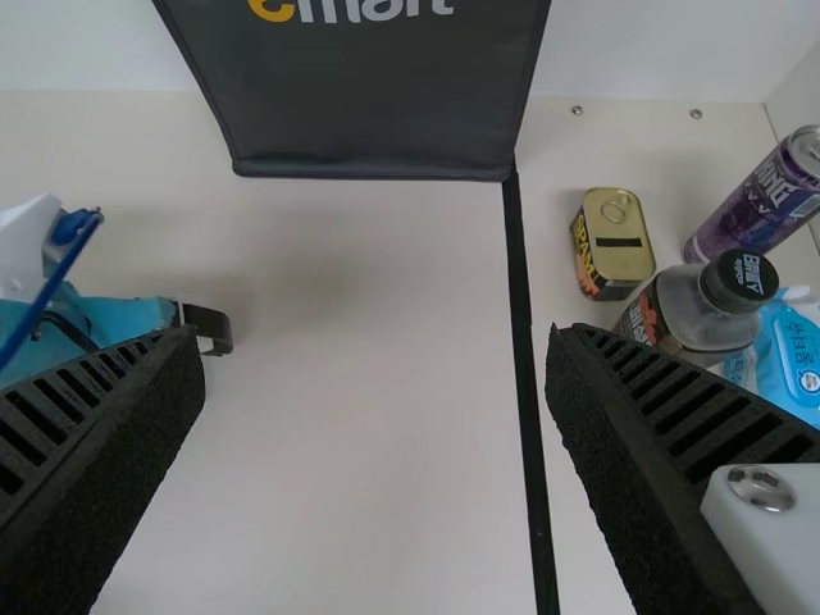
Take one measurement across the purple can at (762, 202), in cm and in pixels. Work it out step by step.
Physical size ≈ 5.7 cm
Edges: (742, 183), (794, 233)
Apparent size = √((794 − 742)² + (233 − 183)²) = 72 px
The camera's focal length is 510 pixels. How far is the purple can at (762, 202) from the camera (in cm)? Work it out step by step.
Distance = focal length × physical size ÷ apparent size = 510 × 5.7 ÷ 72 = 40.4 cm
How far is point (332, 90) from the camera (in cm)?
44.2
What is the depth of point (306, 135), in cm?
49.0
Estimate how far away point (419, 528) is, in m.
0.399
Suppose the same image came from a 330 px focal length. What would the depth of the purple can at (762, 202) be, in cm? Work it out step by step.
Distance = focal length × physical size ÷ apparent size = 330 × 5.7 ÷ 72 = 26.1 cm
